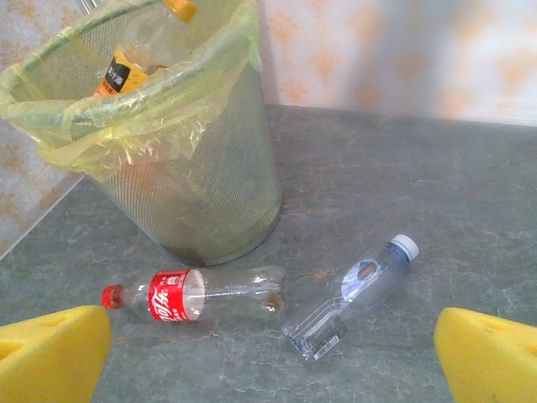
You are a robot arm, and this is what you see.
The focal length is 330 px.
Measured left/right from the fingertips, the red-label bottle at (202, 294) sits 8.2 cm to the left.
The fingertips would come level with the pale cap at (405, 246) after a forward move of 24.4 cm.
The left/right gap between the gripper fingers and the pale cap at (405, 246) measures 15.3 cm to the right.
